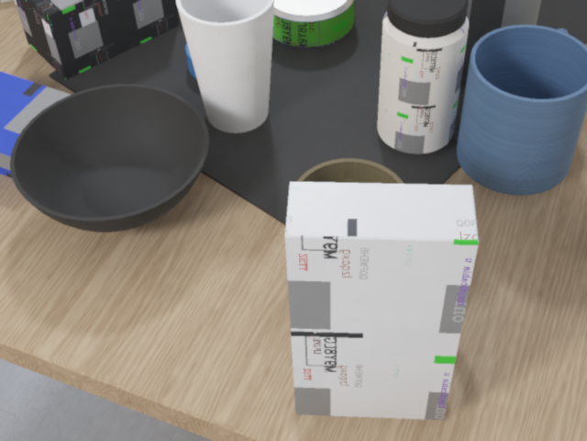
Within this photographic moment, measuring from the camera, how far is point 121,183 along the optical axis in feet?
2.16

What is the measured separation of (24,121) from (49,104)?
0.03 metres

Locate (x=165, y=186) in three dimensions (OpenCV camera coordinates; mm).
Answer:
(-97, -25, 653)

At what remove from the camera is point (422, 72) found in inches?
23.91

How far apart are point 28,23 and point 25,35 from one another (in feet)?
0.17

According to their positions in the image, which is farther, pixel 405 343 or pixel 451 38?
pixel 451 38

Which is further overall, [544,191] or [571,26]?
[571,26]

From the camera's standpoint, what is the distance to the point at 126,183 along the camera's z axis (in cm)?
65.8

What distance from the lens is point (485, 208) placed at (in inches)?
25.13

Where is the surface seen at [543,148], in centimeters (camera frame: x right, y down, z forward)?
(17.6, -5.1, 60.6)

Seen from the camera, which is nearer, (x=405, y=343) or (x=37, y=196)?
(x=405, y=343)

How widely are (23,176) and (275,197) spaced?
184 millimetres

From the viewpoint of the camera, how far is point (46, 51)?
75.4 centimetres

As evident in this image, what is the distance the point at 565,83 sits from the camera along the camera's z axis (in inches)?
25.39

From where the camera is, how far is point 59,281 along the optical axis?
1.984 ft

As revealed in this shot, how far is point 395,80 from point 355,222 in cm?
24.3

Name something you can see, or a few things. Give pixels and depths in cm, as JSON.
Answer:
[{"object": "box", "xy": [377, 295], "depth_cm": 43.4}, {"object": "jar", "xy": [421, 73], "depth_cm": 60.8}]

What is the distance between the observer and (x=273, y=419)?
1.731 feet
